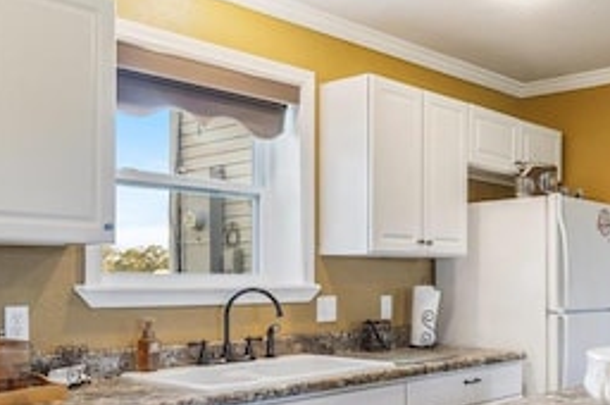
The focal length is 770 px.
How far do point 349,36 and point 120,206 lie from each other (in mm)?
1355

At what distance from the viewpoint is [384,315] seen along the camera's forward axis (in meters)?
3.78

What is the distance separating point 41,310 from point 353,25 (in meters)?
1.88

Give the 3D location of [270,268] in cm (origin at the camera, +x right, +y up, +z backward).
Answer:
(-14, -29, -347)

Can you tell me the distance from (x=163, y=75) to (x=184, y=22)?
235 millimetres

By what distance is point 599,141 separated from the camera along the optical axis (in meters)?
4.26

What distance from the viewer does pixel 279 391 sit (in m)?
2.51

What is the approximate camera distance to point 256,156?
11.7ft

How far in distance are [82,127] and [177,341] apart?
0.92m

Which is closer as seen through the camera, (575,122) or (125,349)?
(125,349)

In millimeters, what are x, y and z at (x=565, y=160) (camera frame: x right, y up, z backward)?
(1542, 250, -4415)

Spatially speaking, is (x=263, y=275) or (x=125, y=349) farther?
(x=263, y=275)

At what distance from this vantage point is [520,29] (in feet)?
11.9

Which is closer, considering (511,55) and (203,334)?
(203,334)

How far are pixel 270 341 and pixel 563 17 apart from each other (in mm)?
1937

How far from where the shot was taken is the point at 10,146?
7.99ft

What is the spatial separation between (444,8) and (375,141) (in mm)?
656

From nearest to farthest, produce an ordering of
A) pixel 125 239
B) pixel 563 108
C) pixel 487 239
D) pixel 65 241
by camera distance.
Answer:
pixel 65 241 → pixel 125 239 → pixel 487 239 → pixel 563 108

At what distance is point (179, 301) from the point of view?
306cm

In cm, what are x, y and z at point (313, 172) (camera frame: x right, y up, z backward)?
(5, 13, -352)

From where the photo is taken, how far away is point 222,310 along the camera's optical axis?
3201mm

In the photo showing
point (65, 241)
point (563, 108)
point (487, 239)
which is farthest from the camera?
point (563, 108)

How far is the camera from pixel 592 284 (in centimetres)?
365
